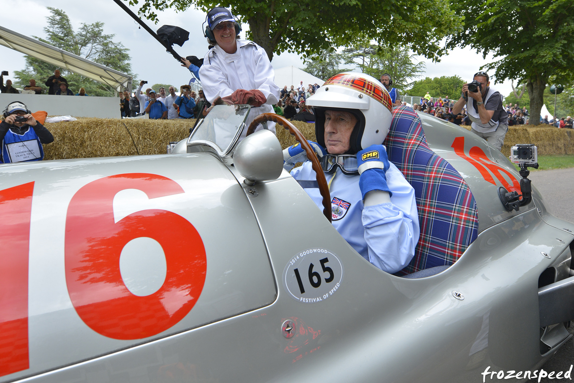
Input: Tell me if the white helmet is wider than 0.6 m. (yes/no)
Output: No.
Input: 0.3 m wide hole, the headphone set @ <210, 32> pass or not
(yes/no)
Output: Yes.
Input: checking depth order, the tartan headrest or the headphone set @ <210, 32> nearer the camera?
Output: The tartan headrest.
Input: What's the depth to the windscreen?
Output: About 1.3 m.
Input: What distance separates the elderly driver from the camera?
Output: About 1.3 m.
